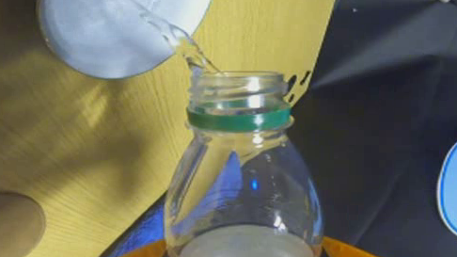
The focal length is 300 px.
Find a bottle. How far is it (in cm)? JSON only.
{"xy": [241, 203], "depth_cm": 9.2}
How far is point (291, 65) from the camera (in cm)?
51.8
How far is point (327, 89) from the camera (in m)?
0.618
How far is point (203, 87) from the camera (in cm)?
9.3
